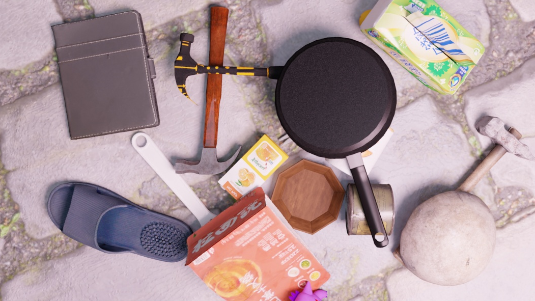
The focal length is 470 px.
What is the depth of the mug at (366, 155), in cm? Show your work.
Opposite edges: (327, 162), (393, 130)
Real size across the view ≈ 12.8 cm
Size in pixels = √((393 − 327)² + (162 − 130)²) = 73 px
Depth = focal length × real size ÷ size in pixels = 470 × 12.8 ÷ 73 = 82.4 cm
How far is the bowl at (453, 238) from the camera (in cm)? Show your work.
Opposite edges: (400, 238), (496, 238)
Real size across the view ≈ 16.3 cm
Size in pixels = 496 − 400 = 96 px
Depth = focal length × real size ÷ size in pixels = 470 × 16.3 ÷ 96 = 79.8 cm
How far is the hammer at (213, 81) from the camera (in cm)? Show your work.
Opposite edges: (228, 9), (190, 173)
Real size across the view ≈ 30.1 cm
Size in pixels = √((228 − 190)² + (173 − 9)²) = 168 px
Depth = focal length × real size ÷ size in pixels = 470 × 30.1 ÷ 168 = 84.2 cm
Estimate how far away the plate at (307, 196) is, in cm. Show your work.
Opposite edges: (290, 166), (327, 225)
Real size across the view ≈ 12.6 cm
Size in pixels = √((327 − 290)² + (225 − 166)²) = 70 px
Depth = focal length × real size ÷ size in pixels = 470 × 12.6 ÷ 70 = 84.6 cm
